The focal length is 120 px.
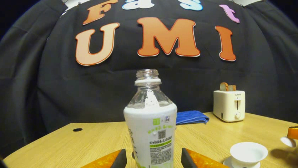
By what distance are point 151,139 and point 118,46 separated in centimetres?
69.3

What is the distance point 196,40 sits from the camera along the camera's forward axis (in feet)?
2.167

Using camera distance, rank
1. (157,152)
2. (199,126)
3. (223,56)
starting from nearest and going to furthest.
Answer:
(157,152) → (199,126) → (223,56)

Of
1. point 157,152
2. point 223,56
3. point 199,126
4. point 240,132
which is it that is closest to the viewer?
point 157,152

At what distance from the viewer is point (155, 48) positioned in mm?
677

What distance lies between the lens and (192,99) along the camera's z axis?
2.166ft

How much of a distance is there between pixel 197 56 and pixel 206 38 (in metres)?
0.184

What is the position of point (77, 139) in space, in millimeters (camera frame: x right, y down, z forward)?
(-310, 248, 362)

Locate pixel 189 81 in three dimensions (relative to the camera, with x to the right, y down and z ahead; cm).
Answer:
(24.5, -1.9, 66.2)

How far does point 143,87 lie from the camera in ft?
0.410

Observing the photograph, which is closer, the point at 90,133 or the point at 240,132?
the point at 240,132

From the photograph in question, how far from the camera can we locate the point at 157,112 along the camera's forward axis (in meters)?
0.101

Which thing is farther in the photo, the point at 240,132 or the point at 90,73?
the point at 90,73

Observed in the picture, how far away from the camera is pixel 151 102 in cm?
10.9

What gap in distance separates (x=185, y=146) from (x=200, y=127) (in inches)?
7.19

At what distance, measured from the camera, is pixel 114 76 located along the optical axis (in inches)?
26.19

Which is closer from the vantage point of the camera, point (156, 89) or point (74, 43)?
point (156, 89)

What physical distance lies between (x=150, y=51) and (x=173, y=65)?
0.170m

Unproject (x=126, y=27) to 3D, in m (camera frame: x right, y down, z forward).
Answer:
(-0.154, -0.444, 0.689)

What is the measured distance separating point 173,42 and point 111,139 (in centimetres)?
68.8

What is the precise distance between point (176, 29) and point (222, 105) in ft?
1.968

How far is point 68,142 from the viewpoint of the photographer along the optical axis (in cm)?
32.0

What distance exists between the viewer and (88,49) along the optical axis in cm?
65.6
